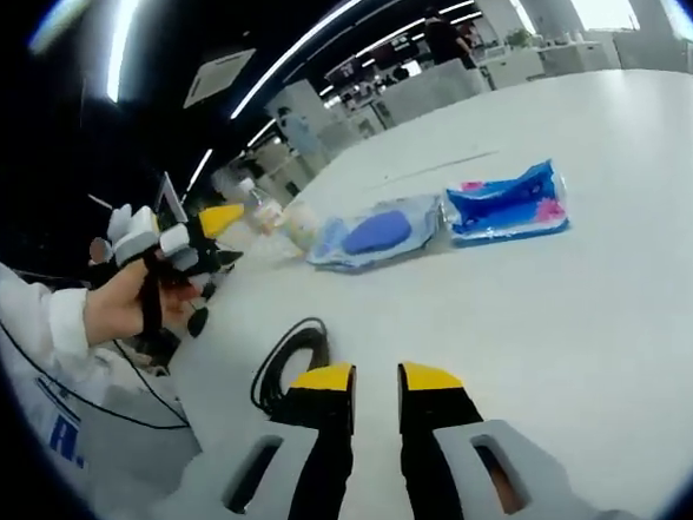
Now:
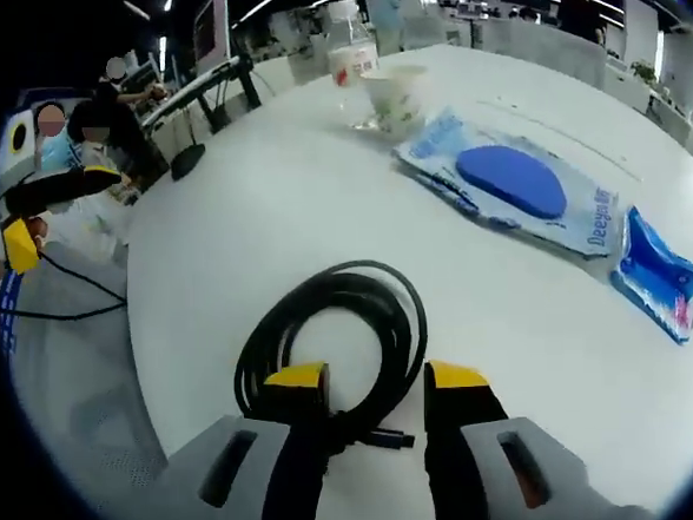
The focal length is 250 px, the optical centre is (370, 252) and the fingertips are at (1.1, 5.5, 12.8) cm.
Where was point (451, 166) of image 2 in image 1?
[341, 251]
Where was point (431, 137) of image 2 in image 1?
[325, 240]
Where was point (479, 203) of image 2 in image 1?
[355, 262]
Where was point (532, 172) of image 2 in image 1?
[385, 223]
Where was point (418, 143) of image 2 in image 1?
[318, 248]
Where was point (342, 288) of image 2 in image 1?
[297, 337]
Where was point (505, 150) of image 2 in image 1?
[370, 219]
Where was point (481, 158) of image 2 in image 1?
[354, 236]
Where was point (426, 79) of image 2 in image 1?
[306, 208]
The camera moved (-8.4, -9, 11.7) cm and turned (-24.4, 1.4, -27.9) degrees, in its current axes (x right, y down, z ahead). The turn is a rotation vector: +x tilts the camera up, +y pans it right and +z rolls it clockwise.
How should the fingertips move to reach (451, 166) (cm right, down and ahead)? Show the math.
Same point in image 1: (341, 251)
Lens distortion: too large to triangulate
Depth ~ 21.2 cm
Right of the camera ~ 7.5 cm
Down from the camera ~ -7.9 cm
From the fingertips = (right, down, depth) - fingertips = (7.5, -7.9, 21.2) - (1.1, 5.5, 12.8) = (6.4, -13.4, 8.4) cm
Between the fingers? no
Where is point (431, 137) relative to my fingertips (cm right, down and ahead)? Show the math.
Same point in image 1: (325, 240)
Lens distortion: too large to triangulate
Depth ~ 22.6 cm
Right of the camera ~ 6.1 cm
Down from the camera ~ -11.6 cm
From the fingertips = (right, down, depth) - fingertips = (6.1, -11.6, 22.6) - (1.1, 5.5, 12.8) = (5.0, -17.1, 9.8) cm
Between the fingers? no
